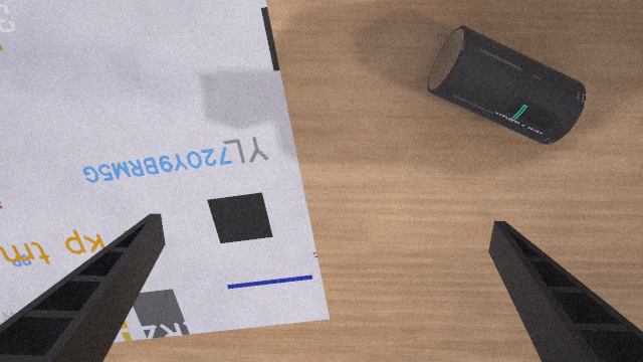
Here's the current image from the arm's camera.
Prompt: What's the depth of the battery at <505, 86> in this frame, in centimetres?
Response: 16.6 cm

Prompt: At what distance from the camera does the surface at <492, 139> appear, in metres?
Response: 0.203 m

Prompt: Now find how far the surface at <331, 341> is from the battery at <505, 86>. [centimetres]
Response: 15.9 cm

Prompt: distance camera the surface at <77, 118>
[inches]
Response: 8.0 in

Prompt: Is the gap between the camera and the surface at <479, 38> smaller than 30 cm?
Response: Yes

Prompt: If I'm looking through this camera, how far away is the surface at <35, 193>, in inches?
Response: 8.6 in

